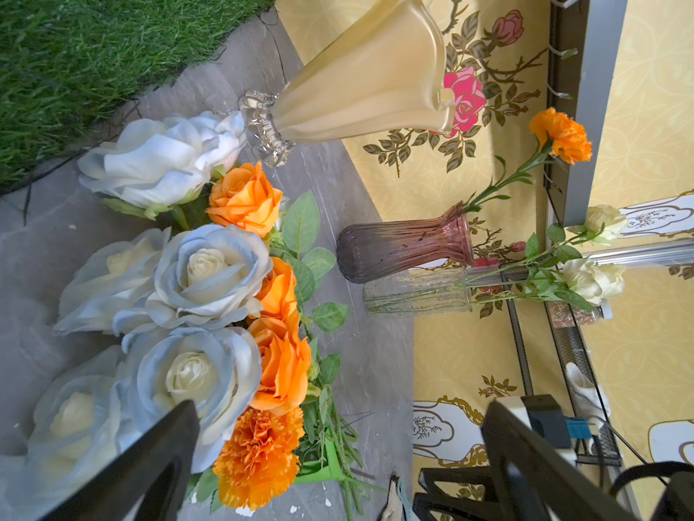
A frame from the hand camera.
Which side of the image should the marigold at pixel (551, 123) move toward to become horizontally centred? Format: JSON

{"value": "left"}

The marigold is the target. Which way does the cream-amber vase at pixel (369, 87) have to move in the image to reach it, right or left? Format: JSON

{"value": "right"}

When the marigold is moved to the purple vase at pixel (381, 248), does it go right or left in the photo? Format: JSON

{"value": "left"}

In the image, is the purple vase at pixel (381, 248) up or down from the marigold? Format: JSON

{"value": "down"}

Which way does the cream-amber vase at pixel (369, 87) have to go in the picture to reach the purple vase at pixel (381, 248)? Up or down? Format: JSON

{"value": "down"}

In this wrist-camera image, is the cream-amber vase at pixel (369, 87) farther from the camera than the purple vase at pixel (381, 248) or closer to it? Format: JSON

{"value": "closer"}

